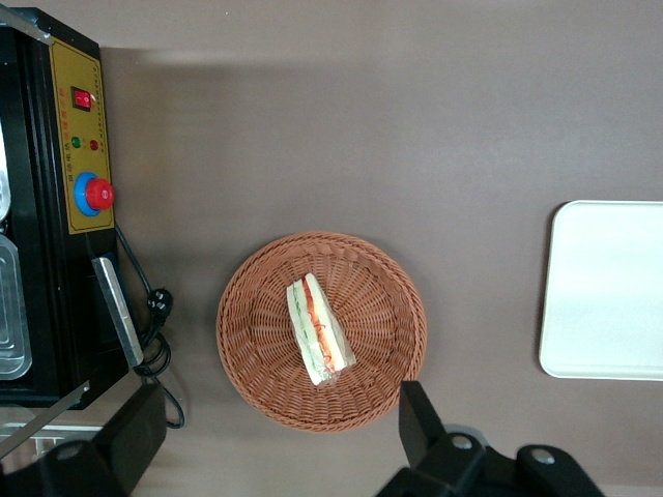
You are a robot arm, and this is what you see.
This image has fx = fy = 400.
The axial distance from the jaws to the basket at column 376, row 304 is 41.2 cm.
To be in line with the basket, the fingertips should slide 7.6 cm right.
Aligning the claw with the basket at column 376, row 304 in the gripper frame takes 7.6 cm right and 9.1 cm down.
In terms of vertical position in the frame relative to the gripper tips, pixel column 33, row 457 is further down.
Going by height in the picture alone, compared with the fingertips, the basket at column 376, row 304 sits higher.
